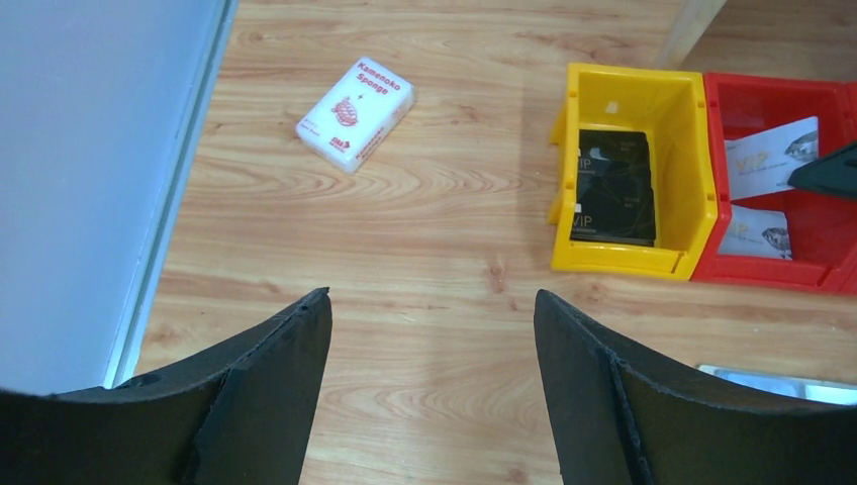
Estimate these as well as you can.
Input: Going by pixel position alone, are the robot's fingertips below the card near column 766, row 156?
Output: yes
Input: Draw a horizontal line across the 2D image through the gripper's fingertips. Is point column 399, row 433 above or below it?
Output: below
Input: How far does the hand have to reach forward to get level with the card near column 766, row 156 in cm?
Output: 20.4 cm
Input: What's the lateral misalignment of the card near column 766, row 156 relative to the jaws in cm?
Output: right: 27.4 cm
